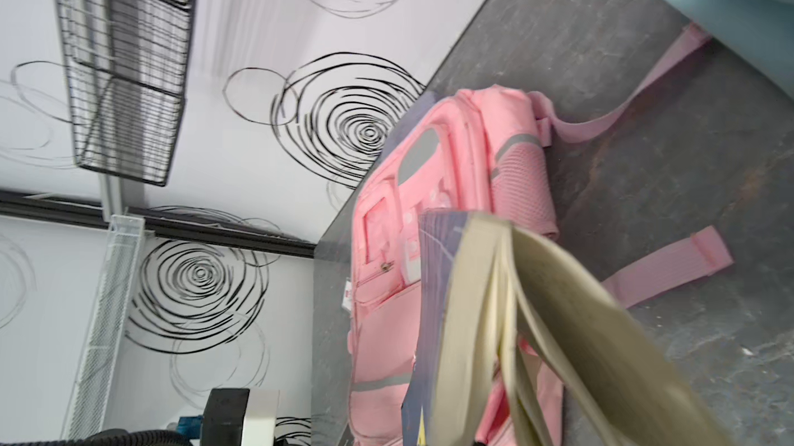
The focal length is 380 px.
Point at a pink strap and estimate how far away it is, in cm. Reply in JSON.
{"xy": [686, 261], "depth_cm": 24.9}
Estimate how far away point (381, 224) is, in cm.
51.6
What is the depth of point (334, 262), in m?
0.84
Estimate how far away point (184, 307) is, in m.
0.83
